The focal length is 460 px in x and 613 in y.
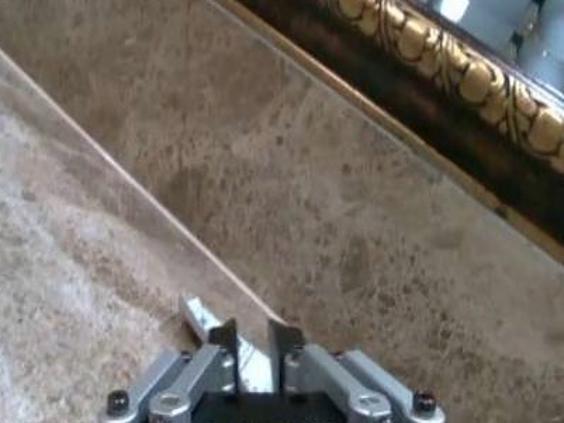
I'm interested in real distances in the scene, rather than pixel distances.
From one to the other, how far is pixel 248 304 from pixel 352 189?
9.4 centimetres

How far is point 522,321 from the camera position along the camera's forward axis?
285 millimetres

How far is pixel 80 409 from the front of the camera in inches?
7.51

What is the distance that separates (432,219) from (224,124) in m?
0.146

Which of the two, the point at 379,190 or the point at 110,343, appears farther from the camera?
the point at 379,190

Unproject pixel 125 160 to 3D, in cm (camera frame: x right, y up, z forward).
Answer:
(-12.6, 3.1, 35.7)

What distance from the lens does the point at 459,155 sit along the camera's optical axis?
0.934ft

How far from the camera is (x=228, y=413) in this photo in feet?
0.432

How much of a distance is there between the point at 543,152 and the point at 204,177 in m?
0.211

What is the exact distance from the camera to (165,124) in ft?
1.121

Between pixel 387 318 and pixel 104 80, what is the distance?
25.1 cm

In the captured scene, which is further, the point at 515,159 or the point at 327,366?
the point at 515,159

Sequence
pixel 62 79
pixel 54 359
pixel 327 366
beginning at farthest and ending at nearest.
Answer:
1. pixel 62 79
2. pixel 54 359
3. pixel 327 366

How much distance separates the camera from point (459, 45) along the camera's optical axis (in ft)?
0.874

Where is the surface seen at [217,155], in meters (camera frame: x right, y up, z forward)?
(-0.048, 0.031, 0.331)

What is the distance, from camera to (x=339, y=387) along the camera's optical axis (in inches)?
5.50

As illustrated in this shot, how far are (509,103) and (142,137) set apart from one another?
24.7cm

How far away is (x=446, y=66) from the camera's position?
268mm

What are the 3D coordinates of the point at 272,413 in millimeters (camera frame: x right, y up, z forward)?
(-3, -44, 134)

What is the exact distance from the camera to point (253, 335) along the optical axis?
0.311m

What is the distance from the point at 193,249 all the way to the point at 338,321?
11.0cm

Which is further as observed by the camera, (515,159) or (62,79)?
(62,79)

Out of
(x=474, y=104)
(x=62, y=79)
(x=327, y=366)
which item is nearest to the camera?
(x=327, y=366)
